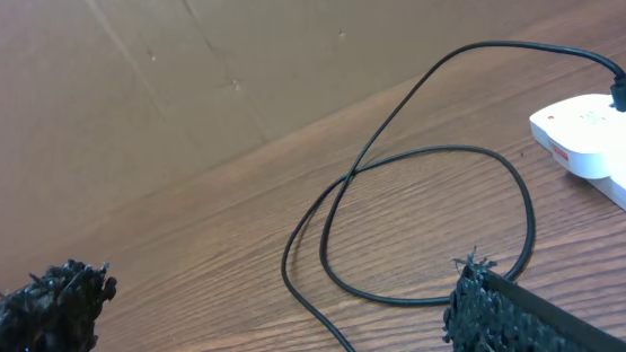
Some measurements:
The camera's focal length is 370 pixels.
| the power strip located at x=591, y=135 side-to-side offset from the jaws | right: 8.4 inches |
| the power strip located at x=591, y=135 offset from fingertips along pointing direction | 6.3 inches |
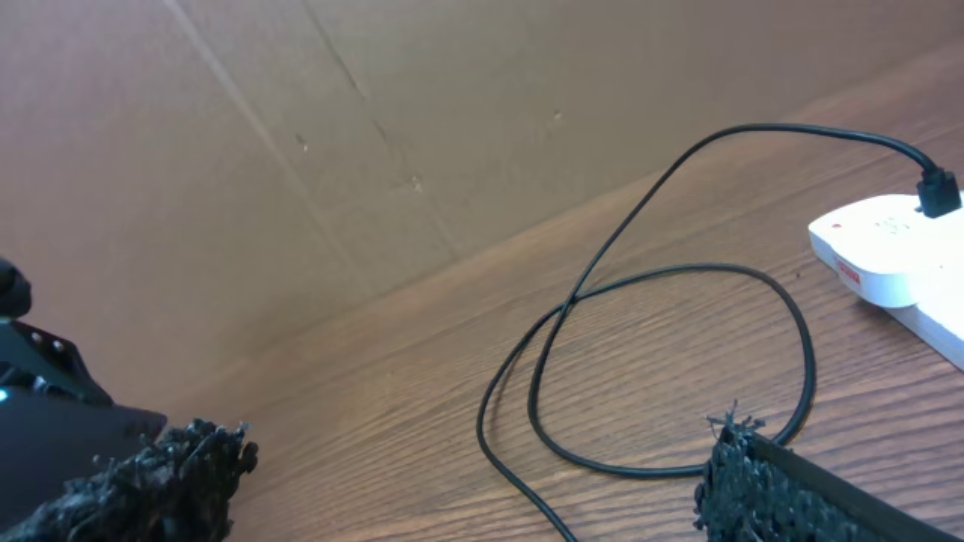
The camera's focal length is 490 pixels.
| the plug side-to-side offset from the jaws | right: 8.8 inches |
| the plug offset from fingertips along pointing direction | 6.3 inches |
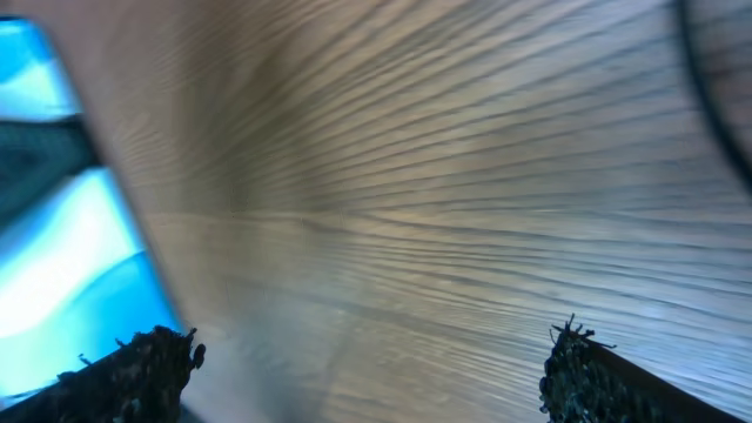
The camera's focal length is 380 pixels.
| the phone side-to-side offset from the jaws | left: 4.7 inches |
| the phone offset from fingertips along pointing direction | 2.1 inches |
